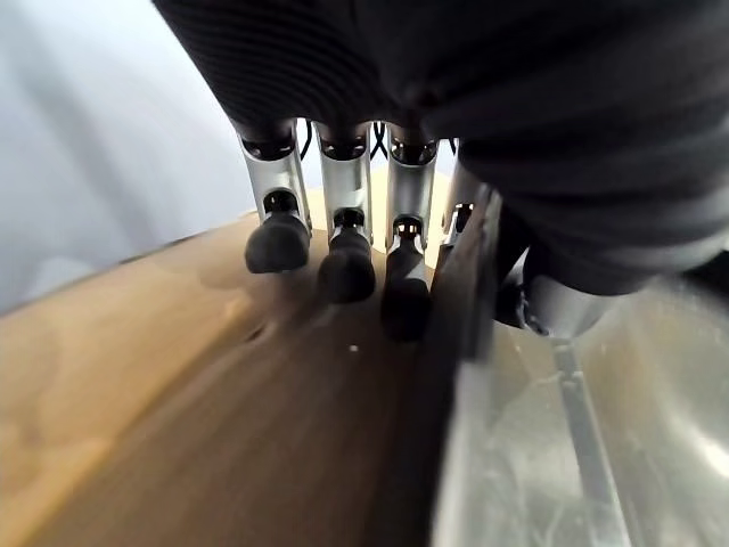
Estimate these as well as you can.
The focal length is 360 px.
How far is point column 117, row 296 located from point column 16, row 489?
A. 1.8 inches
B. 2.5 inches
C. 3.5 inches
B
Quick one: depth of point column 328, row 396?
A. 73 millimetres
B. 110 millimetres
B
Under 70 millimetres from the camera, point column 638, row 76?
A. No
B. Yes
B
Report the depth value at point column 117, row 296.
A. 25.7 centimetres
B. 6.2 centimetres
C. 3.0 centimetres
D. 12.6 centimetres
D
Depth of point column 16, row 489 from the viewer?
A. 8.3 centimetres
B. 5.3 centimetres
A
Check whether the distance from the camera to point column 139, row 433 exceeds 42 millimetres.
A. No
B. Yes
B
